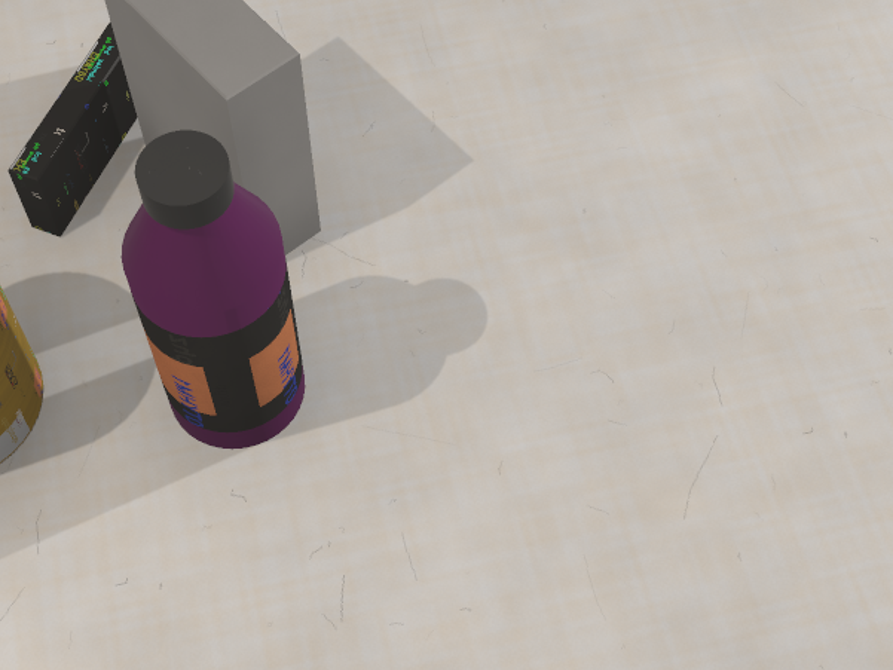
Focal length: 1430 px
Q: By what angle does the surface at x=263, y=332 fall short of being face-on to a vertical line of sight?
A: 90°
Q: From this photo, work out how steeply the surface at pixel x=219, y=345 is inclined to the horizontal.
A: 90°
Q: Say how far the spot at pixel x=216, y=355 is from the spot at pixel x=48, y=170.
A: 14.0 cm
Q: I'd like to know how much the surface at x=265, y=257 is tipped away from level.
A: 64°
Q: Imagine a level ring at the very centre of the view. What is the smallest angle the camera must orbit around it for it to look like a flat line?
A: 60°
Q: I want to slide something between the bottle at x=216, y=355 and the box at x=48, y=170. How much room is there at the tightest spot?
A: 8.2 cm
